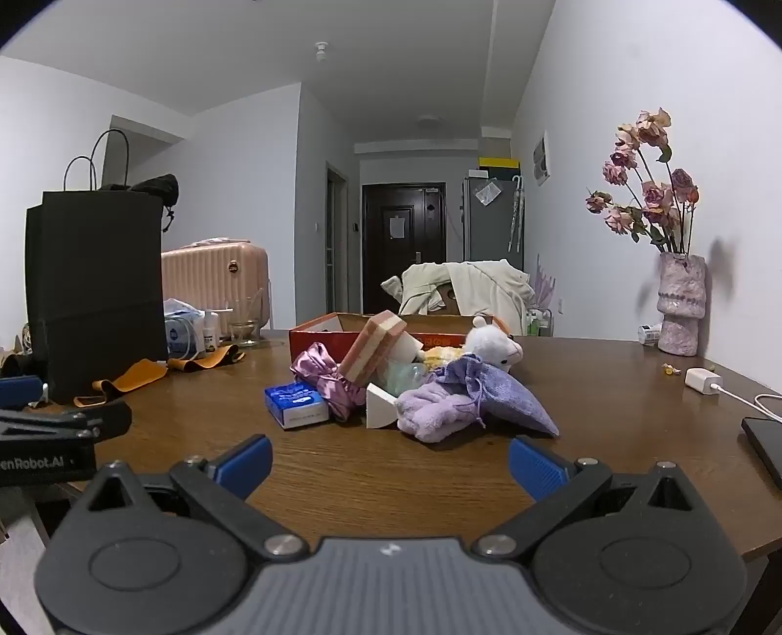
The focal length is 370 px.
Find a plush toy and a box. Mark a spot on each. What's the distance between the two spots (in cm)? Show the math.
Plush toy: at (487, 342), depth: about 36.3 cm
Box: at (297, 404), depth: about 36.3 cm
Offset in the image plane: about 20.4 cm
Depth offset = 36.3 - 36.3 = 0.0 cm
Straight-line distance = sqrt(offset in the image plane^2 + depth offset^2) = sqrt(20.4^2 + 0.0^2) = 20.4 cm
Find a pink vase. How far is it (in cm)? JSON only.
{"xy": [683, 276], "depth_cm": 61.4}
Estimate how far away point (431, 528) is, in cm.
21.4
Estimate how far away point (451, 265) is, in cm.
140.2
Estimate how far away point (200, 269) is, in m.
0.777
